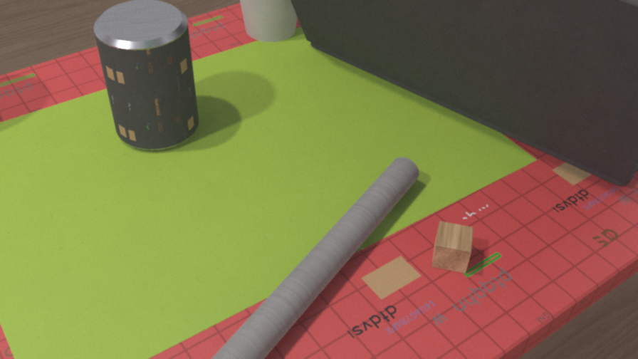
[request] If you measured straight from the can at (148, 73) to the block at (452, 246) with a ruler, what would you get?
[reply] It's about 27.1 centimetres.
[request] Give me the depth of the laptop at (504, 66).
[reply] Looks like 53.2 centimetres.
[request] Which is farther out, the can at (148, 73) or the spot at pixel (321, 14)?
[reply] It would be the spot at pixel (321, 14).
[request] camera to the block at (452, 246) distance pls
[reply] Roughly 48.7 centimetres from the viewpoint.
[request] How far away does the spot at pixel (250, 322) sit from the point where this was shot?
[reply] Its depth is about 43.5 centimetres.
[request] depth from camera for the spot at pixel (560, 92)
[reply] Approximately 51.6 centimetres.
[request] quick q: the spot at pixel (385, 125) under 98 centimetres from the cam? Reply YES or NO.
[reply] YES
